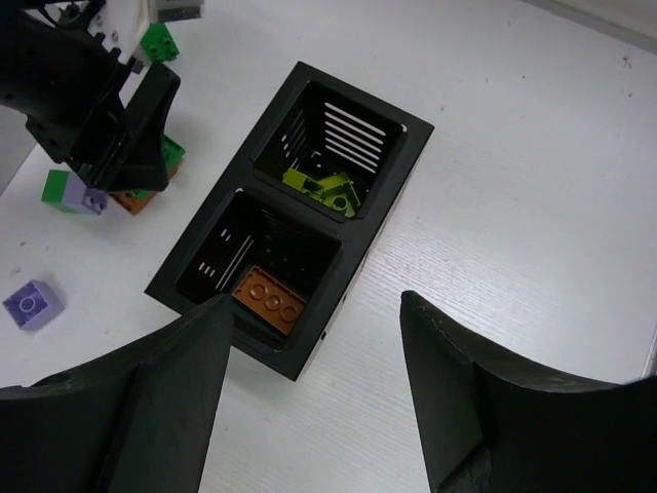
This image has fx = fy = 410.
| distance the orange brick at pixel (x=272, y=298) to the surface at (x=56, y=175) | 232 mm |
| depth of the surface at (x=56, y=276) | 378 mm |
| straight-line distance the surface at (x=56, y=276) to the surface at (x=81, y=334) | 61 mm |
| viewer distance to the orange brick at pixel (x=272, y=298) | 343 mm |
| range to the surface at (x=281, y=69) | 432 mm |
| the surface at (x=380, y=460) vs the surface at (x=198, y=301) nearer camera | the surface at (x=198, y=301) |
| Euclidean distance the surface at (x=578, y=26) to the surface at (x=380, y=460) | 496 mm |
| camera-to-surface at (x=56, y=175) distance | 370 mm |
